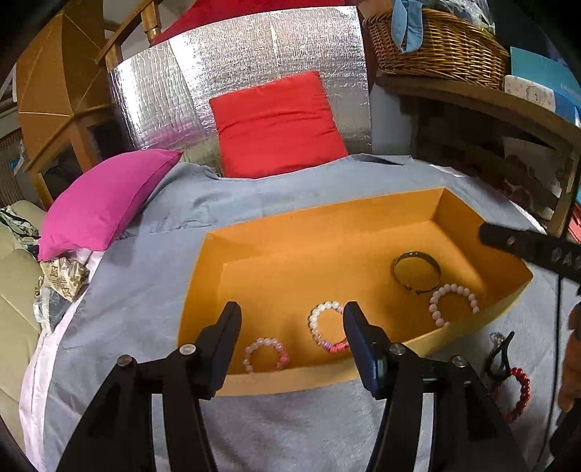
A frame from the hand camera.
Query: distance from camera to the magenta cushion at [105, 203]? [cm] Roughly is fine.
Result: About 31cm.
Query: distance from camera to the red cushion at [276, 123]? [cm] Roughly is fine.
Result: About 63cm.
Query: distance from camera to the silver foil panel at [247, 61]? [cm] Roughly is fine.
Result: About 58cm.
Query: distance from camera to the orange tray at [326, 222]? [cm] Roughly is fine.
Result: About 30cm.
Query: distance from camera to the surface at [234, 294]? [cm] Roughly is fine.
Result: About 28cm.
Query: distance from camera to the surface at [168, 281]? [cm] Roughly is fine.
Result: About 32cm.
